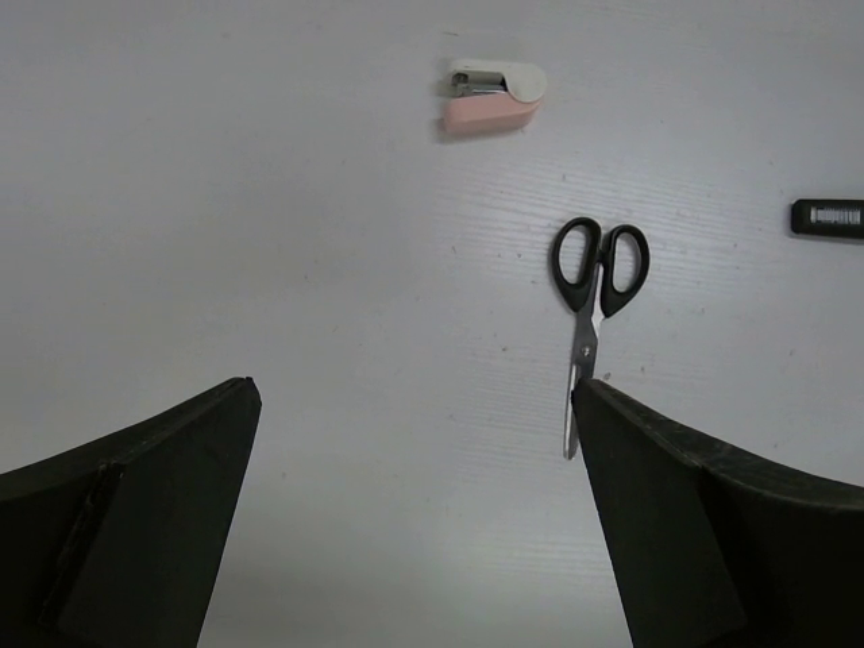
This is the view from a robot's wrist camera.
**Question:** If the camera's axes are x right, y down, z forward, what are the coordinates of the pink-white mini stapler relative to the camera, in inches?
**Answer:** (1.6, -5.9, 12.9)

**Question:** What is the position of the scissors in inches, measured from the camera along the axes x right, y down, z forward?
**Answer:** (4.0, -1.0, 13.5)

